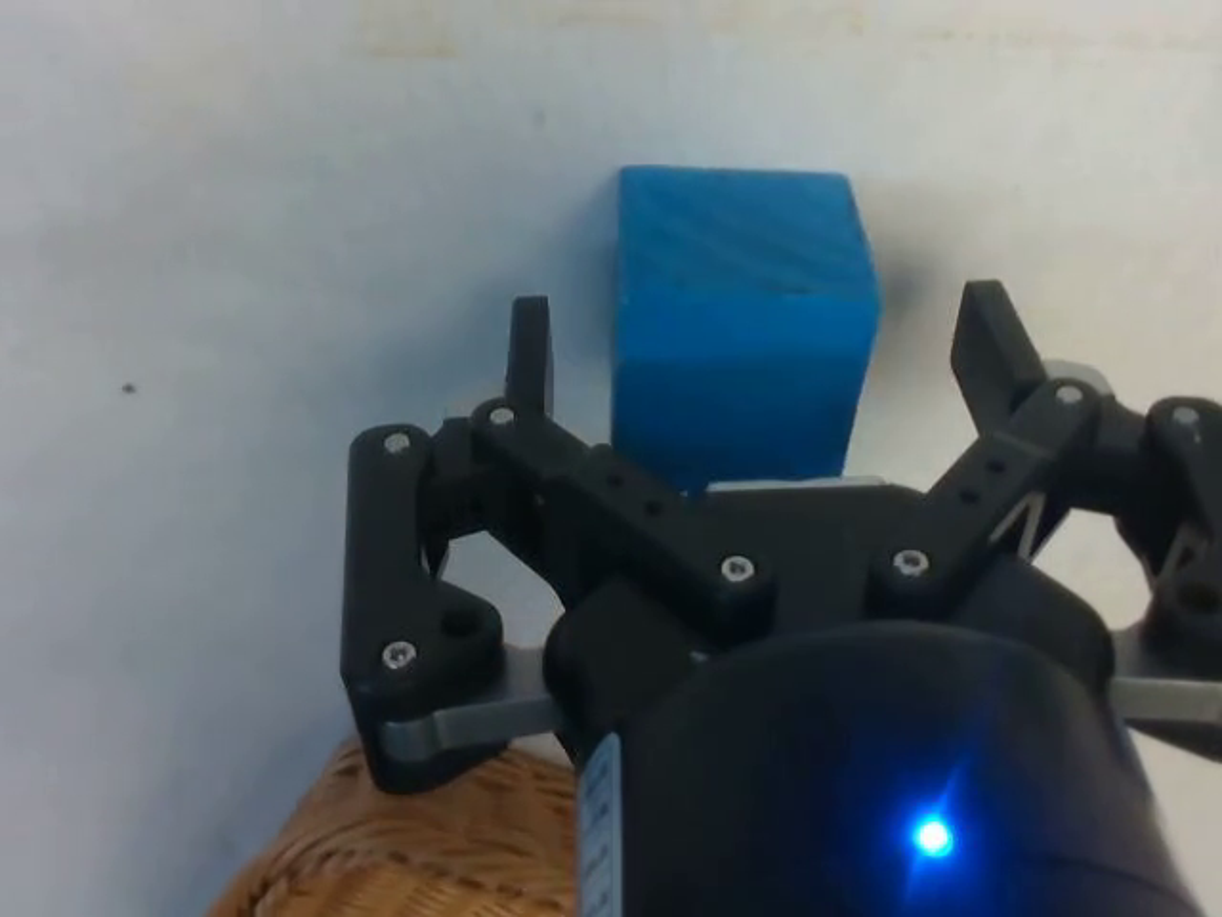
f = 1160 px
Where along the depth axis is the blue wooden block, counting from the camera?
21.0 cm.
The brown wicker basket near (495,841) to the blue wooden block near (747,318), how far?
18.4 cm.
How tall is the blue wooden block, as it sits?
5.6 cm.
